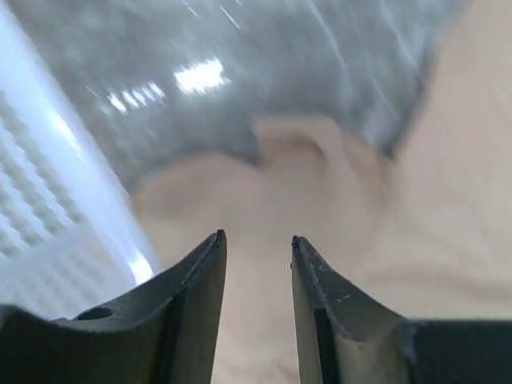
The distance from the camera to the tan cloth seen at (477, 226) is 25.2 cm.
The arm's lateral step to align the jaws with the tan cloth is 13.7 cm right.
